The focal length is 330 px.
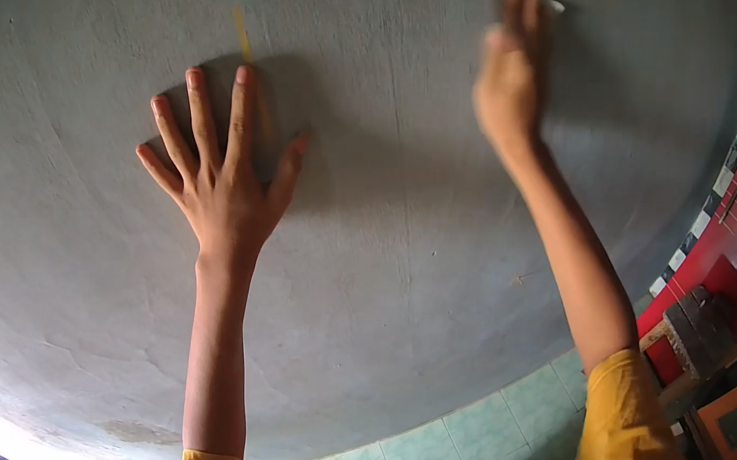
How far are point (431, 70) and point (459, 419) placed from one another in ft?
4.586

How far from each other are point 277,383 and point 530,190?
56.1cm

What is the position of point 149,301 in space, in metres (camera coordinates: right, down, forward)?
(-0.276, 0.087, 0.343)

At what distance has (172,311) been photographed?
37.1 centimetres

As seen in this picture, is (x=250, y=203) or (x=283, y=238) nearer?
(x=250, y=203)

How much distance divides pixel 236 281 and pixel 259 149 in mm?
118

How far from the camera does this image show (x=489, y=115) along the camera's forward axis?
293mm

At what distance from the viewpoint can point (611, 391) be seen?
0.207 meters

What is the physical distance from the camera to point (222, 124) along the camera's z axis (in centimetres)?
24.1

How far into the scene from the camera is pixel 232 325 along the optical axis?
282mm

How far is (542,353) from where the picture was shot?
3.787 feet

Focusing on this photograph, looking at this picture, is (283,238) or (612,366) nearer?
(612,366)

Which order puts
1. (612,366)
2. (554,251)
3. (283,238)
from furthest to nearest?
(283,238) > (554,251) > (612,366)

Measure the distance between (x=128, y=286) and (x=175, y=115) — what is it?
226 millimetres

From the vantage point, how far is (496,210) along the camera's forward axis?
0.442m

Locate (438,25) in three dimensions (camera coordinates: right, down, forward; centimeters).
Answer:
(6.2, -18.4, 25.1)

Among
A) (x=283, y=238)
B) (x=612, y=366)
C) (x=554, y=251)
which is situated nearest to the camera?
(x=612, y=366)

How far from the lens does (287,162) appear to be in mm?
278

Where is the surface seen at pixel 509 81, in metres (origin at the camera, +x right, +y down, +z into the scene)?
(0.129, -0.139, 0.265)

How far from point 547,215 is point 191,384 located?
399mm

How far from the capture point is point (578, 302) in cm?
28.3

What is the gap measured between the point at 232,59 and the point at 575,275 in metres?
0.365

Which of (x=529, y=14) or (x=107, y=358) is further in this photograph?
(x=107, y=358)
